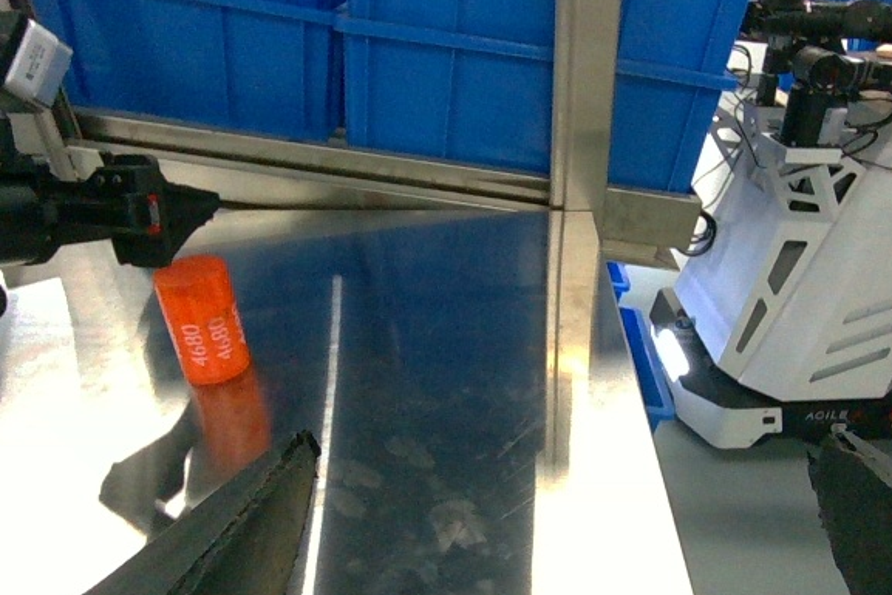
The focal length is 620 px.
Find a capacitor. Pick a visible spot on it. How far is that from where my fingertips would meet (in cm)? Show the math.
Where the fingertips would meet: at (560, 450), depth ≈ 10.1 cm
Capacitor: at (206, 331), depth ≈ 42.8 cm
Forward = object depth - fingertip depth = 42.8 - 10.1 = 32.7 cm
Right of the fingertips ≈ -21.5 cm
Down from the fingertips ≈ -0.8 cm
Total distance = √(forward² + right² + down²) = √(32.7² + (-21.5)² + (-0.8)²) = 39.1 cm
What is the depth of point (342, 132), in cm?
86.0
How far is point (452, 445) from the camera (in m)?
0.40
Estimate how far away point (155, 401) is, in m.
0.43
